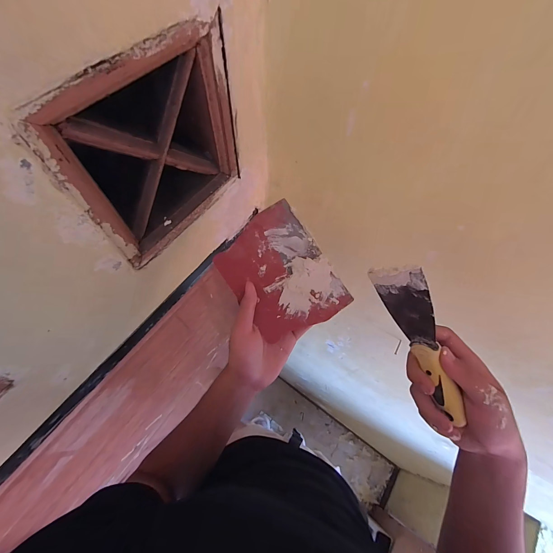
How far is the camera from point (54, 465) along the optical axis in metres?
0.572

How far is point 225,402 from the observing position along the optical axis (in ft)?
1.243

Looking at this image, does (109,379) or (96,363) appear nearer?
(96,363)

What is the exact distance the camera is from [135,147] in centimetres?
27.4

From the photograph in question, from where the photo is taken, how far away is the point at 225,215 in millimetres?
462

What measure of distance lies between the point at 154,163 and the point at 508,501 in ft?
1.775

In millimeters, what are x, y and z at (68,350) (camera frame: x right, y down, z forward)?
(-243, 86, 325)

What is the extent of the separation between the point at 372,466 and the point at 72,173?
2348mm

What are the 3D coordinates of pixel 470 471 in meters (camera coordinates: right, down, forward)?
(0.229, 0.230, 0.326)

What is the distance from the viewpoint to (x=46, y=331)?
288mm

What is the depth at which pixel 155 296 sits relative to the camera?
0.410 metres

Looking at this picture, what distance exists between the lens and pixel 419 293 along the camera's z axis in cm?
27.4

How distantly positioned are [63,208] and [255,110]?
0.258 meters

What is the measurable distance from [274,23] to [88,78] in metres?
0.199

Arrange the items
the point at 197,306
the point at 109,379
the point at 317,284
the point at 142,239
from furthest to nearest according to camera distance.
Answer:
the point at 197,306 → the point at 109,379 → the point at 317,284 → the point at 142,239

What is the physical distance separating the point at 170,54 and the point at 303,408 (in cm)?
213.2

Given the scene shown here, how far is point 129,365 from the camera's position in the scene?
24.23 inches

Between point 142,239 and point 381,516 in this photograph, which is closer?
point 142,239

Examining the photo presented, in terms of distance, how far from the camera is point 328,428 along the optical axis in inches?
77.96

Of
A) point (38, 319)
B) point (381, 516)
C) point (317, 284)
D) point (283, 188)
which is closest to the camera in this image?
point (38, 319)

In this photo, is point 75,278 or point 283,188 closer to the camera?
point 75,278

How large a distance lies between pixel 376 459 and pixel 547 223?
6.771 feet

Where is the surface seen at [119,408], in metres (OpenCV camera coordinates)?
(-0.388, 0.328, 0.689)
